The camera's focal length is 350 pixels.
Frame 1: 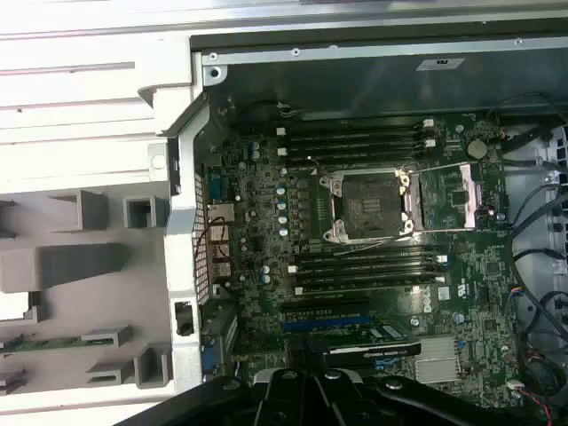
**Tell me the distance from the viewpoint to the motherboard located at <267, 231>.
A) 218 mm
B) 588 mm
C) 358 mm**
C

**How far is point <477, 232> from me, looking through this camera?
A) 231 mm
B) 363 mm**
B

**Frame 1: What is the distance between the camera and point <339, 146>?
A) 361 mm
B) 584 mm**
A

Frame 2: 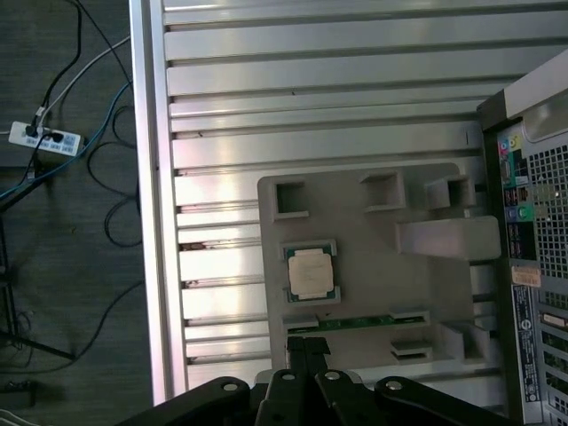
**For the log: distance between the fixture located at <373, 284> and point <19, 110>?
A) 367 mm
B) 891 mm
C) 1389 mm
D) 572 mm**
C

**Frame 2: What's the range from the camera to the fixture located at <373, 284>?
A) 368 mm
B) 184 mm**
A

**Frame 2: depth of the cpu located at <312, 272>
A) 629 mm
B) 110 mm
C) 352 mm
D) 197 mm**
C

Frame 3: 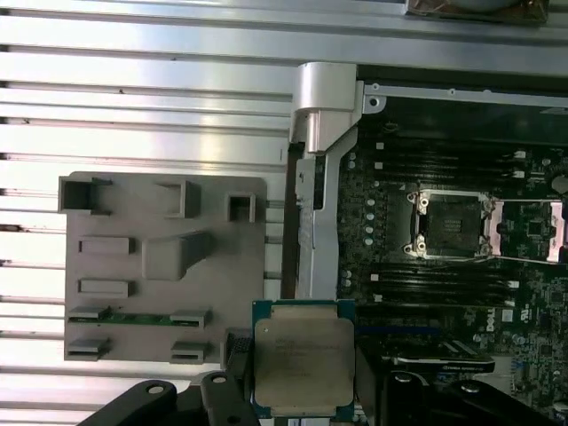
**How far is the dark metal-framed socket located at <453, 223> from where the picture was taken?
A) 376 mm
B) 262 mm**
A

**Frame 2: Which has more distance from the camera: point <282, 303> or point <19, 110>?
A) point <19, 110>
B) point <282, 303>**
A

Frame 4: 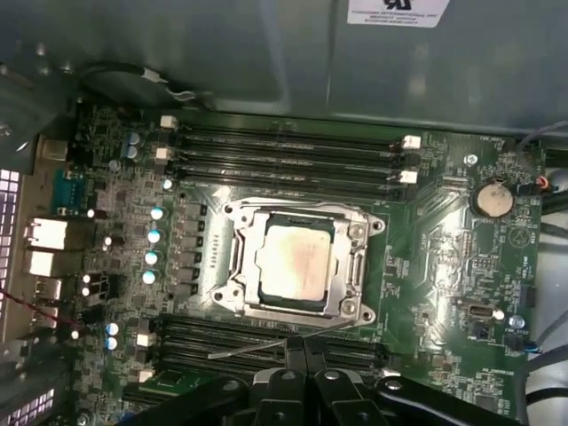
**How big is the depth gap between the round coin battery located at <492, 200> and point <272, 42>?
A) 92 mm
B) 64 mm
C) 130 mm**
B

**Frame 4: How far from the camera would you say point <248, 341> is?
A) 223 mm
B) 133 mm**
A

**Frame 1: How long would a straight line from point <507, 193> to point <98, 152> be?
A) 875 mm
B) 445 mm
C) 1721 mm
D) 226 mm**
B

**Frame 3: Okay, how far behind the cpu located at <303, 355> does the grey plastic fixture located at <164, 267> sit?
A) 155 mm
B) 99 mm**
B

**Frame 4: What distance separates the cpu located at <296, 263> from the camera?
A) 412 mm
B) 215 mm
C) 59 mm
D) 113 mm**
B

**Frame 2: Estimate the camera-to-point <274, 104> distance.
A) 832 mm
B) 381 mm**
B

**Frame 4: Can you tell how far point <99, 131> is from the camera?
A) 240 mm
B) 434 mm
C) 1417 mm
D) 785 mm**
A

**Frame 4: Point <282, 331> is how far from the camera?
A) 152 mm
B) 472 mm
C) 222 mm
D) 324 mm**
C

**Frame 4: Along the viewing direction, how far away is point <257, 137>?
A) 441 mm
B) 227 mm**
B

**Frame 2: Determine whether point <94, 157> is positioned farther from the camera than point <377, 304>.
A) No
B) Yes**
B

